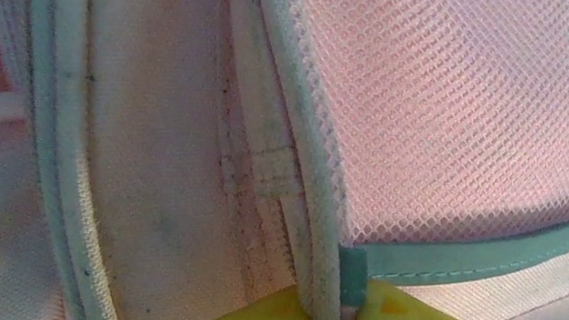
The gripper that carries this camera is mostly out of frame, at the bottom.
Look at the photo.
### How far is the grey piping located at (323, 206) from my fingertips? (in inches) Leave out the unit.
1.0

